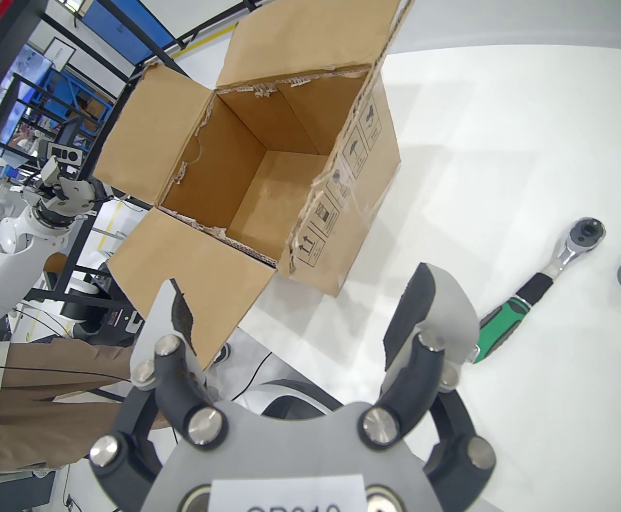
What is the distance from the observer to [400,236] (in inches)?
13.07

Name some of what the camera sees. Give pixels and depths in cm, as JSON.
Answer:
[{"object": "ratchet", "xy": [537, 285], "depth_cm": 23.8}]

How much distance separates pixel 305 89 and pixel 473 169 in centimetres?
25.4

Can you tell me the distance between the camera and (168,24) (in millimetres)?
2375

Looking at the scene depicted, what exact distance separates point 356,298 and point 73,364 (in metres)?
0.845

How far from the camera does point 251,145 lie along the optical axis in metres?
0.478

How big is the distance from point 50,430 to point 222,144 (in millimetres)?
818

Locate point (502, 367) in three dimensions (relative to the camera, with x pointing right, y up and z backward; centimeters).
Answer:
(21.4, -11.5, -24.1)

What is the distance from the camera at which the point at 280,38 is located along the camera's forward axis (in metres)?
0.310

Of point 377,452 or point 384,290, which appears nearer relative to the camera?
point 377,452

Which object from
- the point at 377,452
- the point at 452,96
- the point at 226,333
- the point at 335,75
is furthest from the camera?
the point at 452,96

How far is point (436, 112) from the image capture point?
347 mm

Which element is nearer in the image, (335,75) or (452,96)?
(335,75)

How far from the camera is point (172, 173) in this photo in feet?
1.260

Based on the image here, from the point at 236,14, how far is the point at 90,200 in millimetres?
2956

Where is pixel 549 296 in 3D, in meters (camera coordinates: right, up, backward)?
(0.266, -0.039, -0.235)

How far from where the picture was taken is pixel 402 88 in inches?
15.25

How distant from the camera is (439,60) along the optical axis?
0.364 m
